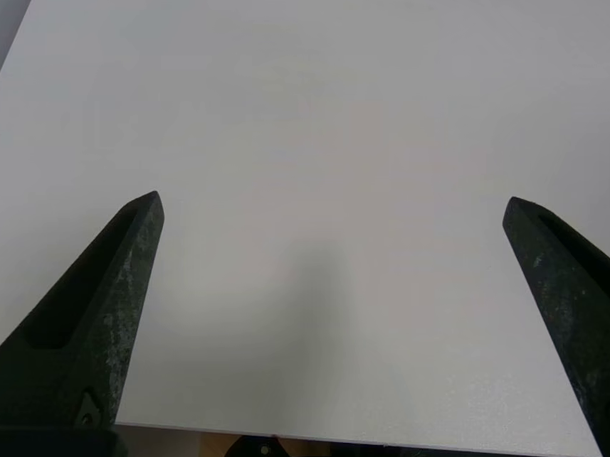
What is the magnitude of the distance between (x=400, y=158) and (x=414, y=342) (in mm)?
99

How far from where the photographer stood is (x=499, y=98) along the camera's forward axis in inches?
10.51

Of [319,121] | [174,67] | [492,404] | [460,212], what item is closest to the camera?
[492,404]

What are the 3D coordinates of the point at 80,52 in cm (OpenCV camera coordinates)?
(-14.7, -11.5, 29.3)

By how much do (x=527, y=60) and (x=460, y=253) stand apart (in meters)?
0.14

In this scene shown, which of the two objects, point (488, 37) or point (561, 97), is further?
point (488, 37)

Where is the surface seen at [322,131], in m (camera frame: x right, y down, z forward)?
(0.010, -0.056, 0.262)

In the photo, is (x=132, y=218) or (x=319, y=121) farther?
(x=319, y=121)

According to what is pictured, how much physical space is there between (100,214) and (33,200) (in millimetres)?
41

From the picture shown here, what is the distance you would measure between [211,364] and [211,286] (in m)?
0.04

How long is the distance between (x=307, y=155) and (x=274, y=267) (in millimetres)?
68

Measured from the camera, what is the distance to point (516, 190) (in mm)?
242

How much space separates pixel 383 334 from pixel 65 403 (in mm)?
165

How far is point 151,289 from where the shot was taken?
226 millimetres

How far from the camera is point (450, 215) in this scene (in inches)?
9.34

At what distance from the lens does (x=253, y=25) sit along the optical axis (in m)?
0.30

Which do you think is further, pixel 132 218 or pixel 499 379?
pixel 499 379

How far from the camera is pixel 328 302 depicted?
0.724 feet

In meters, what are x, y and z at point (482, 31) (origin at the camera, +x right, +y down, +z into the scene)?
(0.112, -0.125, 0.289)

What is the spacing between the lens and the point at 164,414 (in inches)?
7.97

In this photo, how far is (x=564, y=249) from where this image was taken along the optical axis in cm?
9.8

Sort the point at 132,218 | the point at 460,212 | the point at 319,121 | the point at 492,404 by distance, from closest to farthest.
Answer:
the point at 132,218
the point at 492,404
the point at 460,212
the point at 319,121

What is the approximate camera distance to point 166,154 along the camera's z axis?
25.8 centimetres
